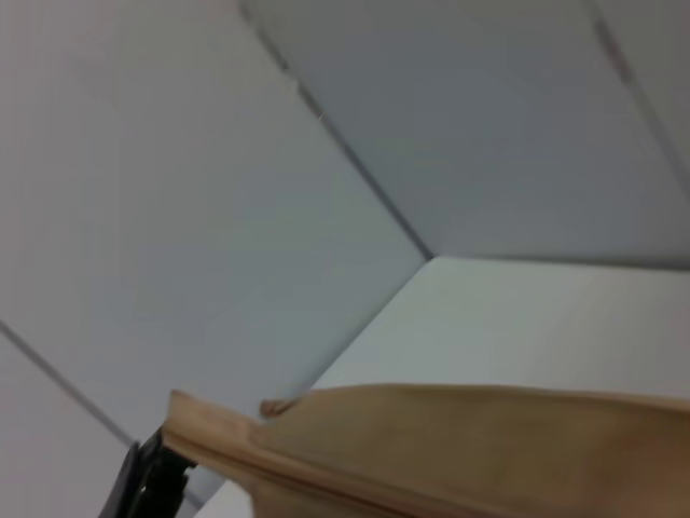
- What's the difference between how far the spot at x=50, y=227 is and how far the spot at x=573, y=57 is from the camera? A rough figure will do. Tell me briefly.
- 0.22 m more distance.
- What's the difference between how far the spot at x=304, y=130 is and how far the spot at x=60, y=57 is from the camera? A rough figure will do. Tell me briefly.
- 0.12 m more distance.
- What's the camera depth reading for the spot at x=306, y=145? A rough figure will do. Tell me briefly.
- Looks like 0.78 m.
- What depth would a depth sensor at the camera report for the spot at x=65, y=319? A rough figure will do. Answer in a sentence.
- That's 0.68 m.
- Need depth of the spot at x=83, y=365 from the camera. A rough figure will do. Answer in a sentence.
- It's roughly 0.69 m from the lens.
